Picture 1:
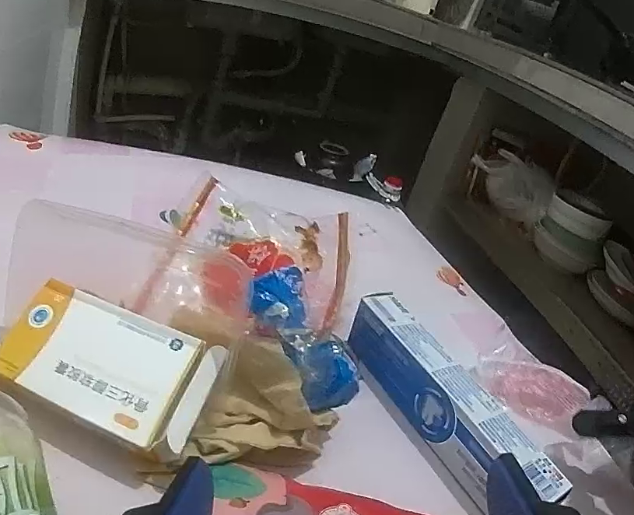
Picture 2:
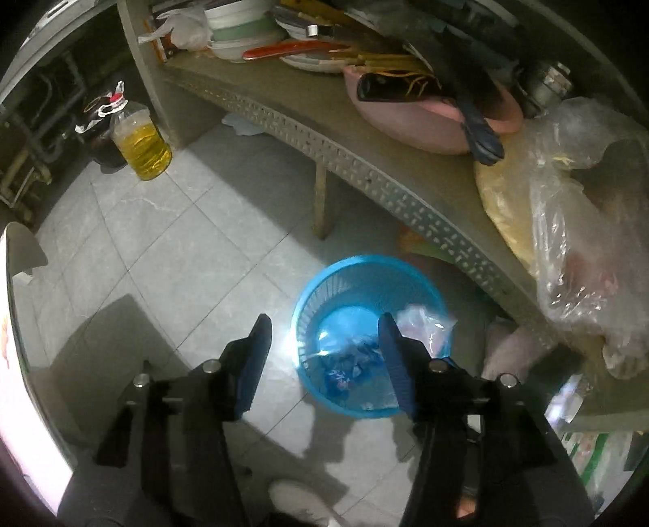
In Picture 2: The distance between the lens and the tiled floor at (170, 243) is 61.4 cm.
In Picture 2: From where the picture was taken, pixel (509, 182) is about 21.8 cm away.
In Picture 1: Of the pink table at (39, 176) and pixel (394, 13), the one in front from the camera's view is the pink table at (39, 176).
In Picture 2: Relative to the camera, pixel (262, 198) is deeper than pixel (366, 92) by 53.1 cm.
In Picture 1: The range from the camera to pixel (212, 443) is 23.7 cm.
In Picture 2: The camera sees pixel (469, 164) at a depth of 28.3 cm.
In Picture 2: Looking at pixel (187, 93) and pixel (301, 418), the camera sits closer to pixel (301, 418).
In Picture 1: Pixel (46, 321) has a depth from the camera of 24.6 cm.
